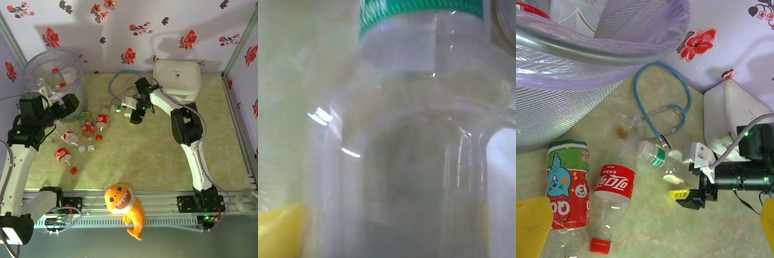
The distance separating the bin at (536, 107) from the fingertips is 6 inches.
